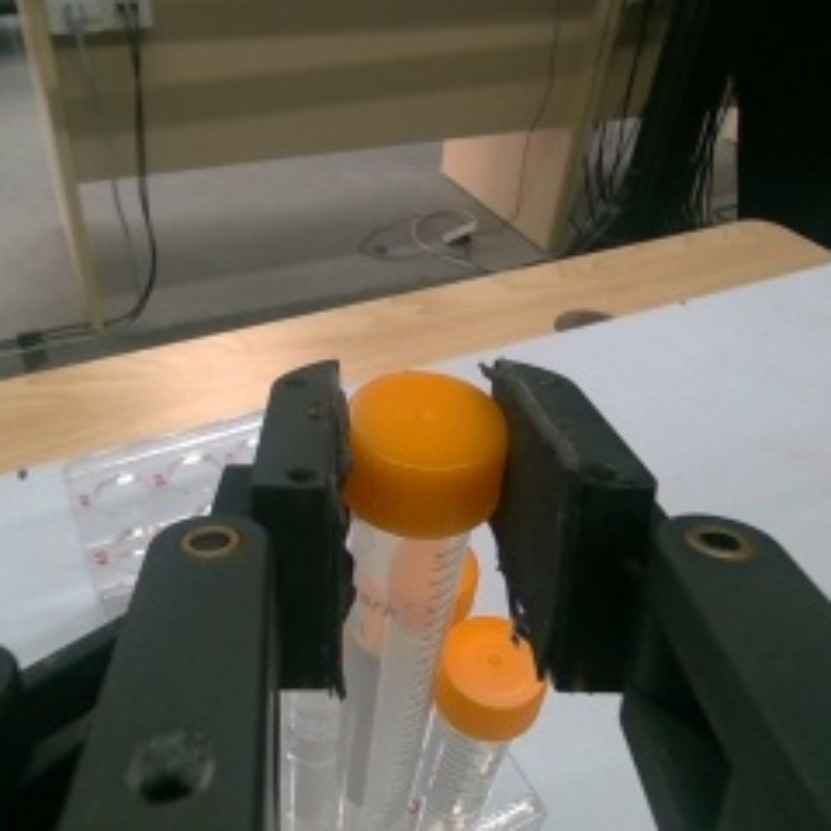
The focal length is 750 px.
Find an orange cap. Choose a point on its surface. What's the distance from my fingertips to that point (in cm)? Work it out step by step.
Where the fingertips would meet: at (405, 428), depth ≈ 11.2 cm
Orange cap: at (427, 427), depth ≈ 9.9 cm
Forward = object depth − fingertip depth = 9.9 − 11.2 = -1.3 cm
Right of the fingertips ≈ 0.2 cm
Down from the fingertips ≈ 0.0 cm
Distance = √(forward² + right² + down²) = √((-1.3)² + 0.2² + 0.0²) = 1.3 cm
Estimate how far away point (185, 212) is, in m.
2.087
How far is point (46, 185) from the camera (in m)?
2.192
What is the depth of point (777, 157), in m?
1.295
